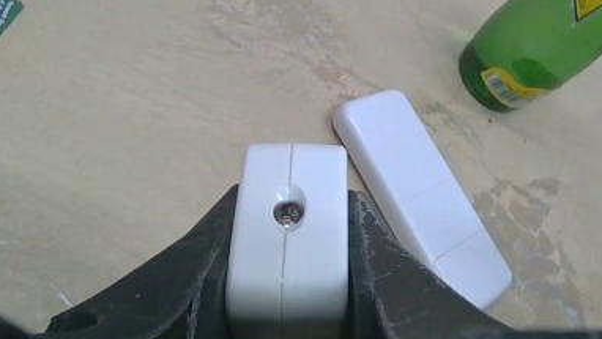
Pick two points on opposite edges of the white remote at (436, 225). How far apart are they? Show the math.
Actual size ≈ 13.1 cm
Opposite edges: (360, 98), (485, 306)
Size in the image = √((485 - 360)² + (306 - 98)²) = 243 px
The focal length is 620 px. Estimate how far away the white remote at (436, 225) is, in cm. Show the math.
Depth = focal length × actual size / size in the image = 620 × 13.1 / 243 = 33.4 cm
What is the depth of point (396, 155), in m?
0.346
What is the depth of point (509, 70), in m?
0.406
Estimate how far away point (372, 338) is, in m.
0.070
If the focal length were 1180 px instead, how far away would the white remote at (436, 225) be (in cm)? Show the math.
Depth = focal length × actual size / size in the image = 1180 × 13.1 / 243 = 63.6 cm
